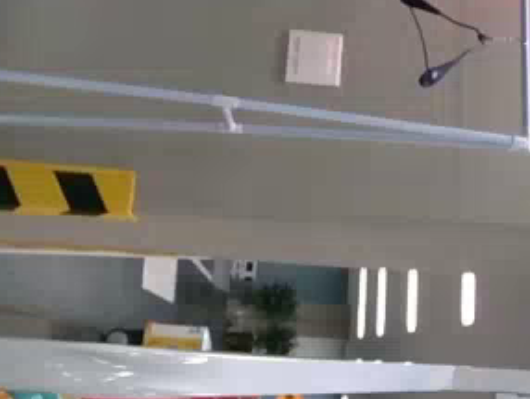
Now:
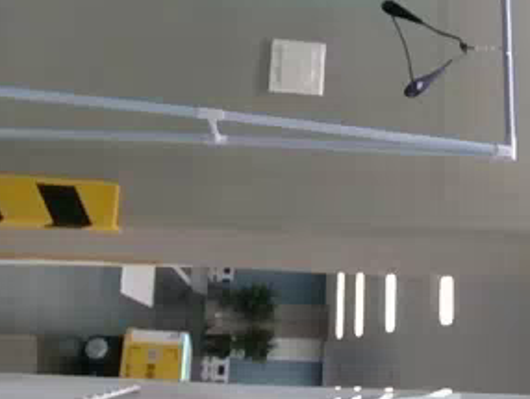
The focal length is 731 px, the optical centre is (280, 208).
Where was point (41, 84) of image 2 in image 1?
[60, 73]
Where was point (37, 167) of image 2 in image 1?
[54, 155]
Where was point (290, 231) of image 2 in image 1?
[304, 221]
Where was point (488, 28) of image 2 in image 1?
[506, 19]
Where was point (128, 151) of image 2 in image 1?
[145, 139]
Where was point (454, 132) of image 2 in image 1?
[472, 124]
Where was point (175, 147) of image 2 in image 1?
[191, 136]
